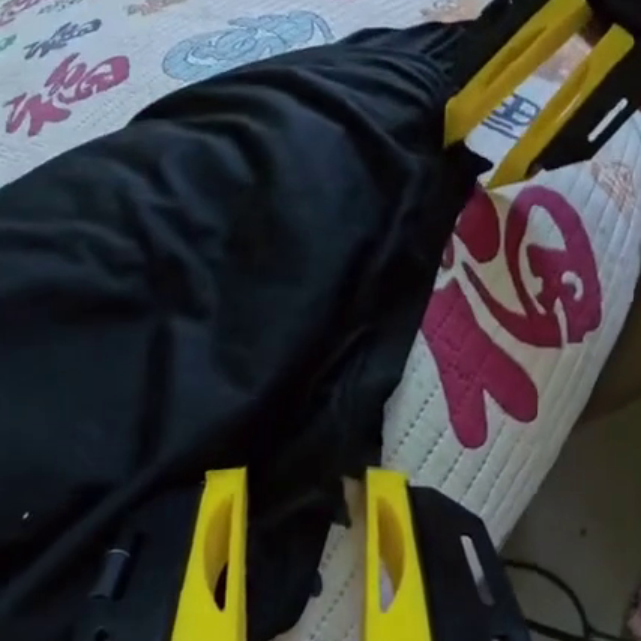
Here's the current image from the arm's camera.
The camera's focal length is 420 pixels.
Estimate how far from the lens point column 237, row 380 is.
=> approx. 18.9 cm
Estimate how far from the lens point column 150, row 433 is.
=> approx. 17.3 cm
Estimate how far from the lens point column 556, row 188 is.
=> approx. 33.0 cm
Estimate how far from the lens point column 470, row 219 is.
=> approx. 30.0 cm
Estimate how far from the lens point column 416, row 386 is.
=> approx. 24.0 cm
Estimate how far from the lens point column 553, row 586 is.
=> approx. 69.2 cm
